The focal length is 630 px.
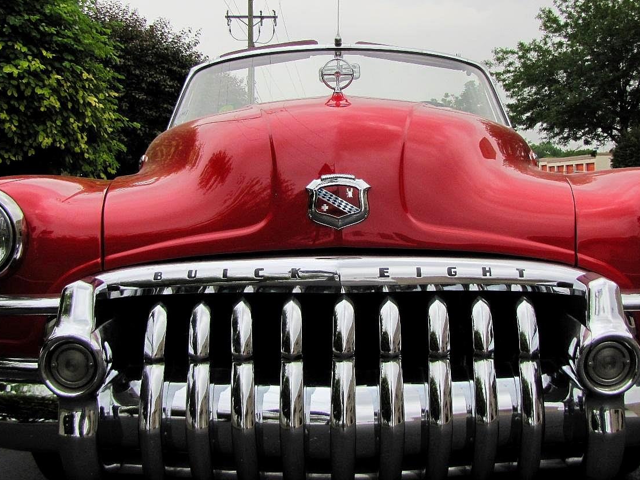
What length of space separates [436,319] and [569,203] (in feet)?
1.72

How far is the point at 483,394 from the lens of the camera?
1369 mm

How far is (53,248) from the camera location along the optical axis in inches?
63.4

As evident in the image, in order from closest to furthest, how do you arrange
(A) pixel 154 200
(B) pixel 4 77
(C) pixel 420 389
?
1. (C) pixel 420 389
2. (A) pixel 154 200
3. (B) pixel 4 77

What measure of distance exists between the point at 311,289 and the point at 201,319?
0.83ft

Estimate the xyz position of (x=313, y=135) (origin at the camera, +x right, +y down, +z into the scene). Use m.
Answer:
(-0.02, -0.29, 1.73)

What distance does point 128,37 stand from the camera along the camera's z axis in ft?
47.3

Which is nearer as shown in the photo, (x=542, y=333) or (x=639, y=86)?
(x=542, y=333)

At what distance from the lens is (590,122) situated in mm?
28443

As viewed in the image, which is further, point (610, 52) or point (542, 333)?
point (610, 52)

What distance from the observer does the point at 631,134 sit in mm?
23609

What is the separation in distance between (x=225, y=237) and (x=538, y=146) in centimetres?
3579

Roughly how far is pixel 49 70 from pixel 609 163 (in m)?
51.8

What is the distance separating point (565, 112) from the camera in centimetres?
2814

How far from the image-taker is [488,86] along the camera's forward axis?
3.00 m

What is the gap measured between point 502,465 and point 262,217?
82 cm

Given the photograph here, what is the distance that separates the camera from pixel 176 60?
1494 centimetres

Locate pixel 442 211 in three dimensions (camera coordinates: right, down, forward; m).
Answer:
(0.32, -0.07, 1.61)

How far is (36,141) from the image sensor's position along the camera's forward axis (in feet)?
21.1

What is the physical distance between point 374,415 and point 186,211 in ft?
2.30

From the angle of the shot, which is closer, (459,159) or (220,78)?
(459,159)

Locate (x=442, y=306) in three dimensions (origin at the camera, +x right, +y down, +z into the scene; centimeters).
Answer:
(28, 15, 142)

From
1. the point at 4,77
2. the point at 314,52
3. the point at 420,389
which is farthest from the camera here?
the point at 4,77
